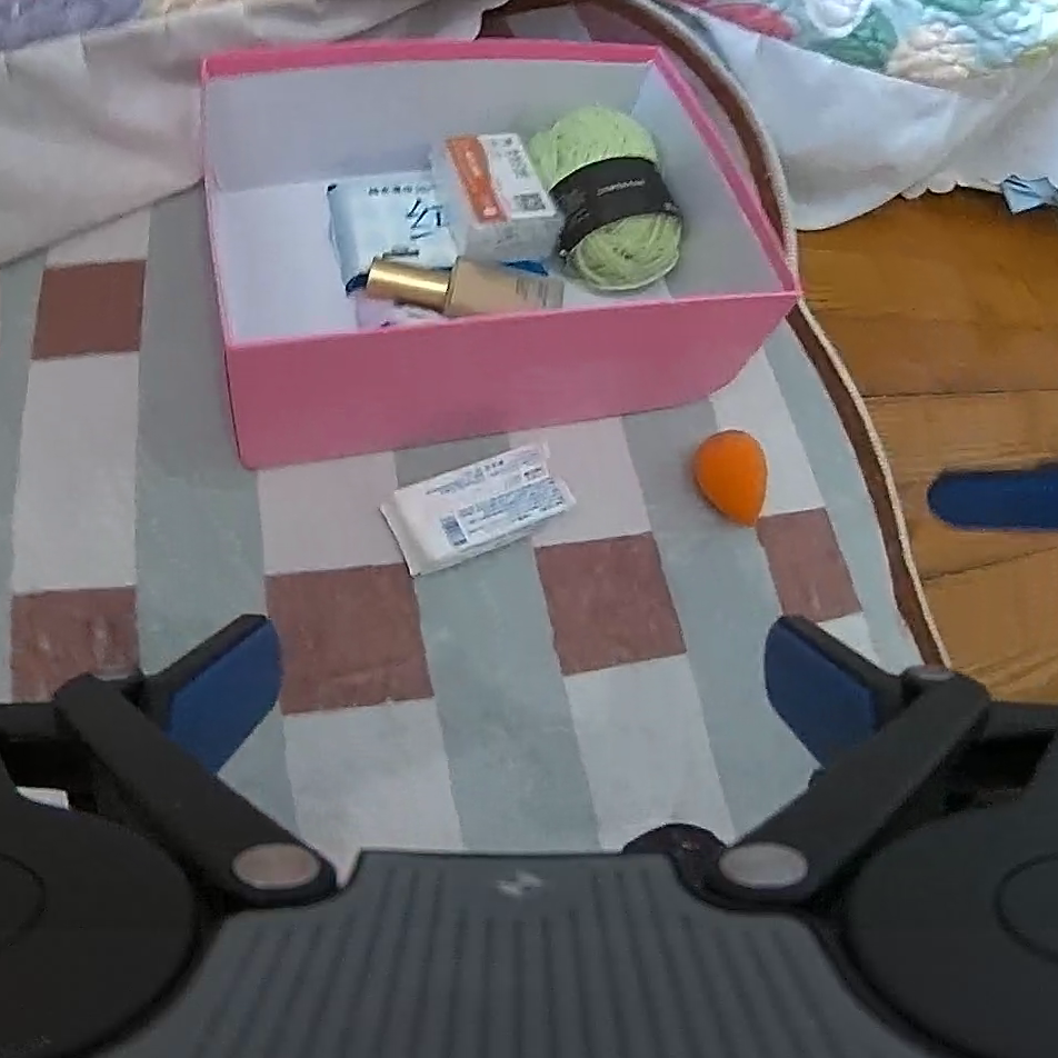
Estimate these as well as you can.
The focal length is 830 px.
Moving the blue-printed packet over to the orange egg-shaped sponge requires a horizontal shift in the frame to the right.
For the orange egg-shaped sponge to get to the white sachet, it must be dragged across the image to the left.
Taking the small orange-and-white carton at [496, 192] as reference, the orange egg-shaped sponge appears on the right side in the photo.
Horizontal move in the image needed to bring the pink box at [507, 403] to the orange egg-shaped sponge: right.
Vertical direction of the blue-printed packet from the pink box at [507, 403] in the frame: up
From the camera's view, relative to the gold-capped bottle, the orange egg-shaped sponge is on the right.
